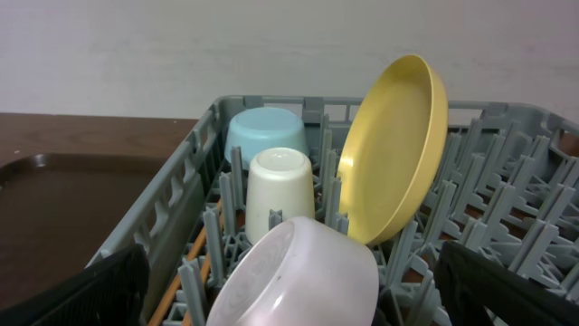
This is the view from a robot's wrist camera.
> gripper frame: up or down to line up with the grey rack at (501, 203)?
Down.
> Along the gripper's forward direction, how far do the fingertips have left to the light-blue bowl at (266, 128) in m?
0.278 meters.
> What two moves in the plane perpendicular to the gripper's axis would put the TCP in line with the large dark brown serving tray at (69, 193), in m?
Left: 0.303 meters and down: 0.136 meters.
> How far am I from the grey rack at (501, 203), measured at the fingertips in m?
0.284 meters.
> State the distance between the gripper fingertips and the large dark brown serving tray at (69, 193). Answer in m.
0.430 meters.
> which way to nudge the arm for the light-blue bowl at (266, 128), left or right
Left.
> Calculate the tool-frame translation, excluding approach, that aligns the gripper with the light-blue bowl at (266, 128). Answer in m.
Left: 0.027 meters and down: 0.043 meters.
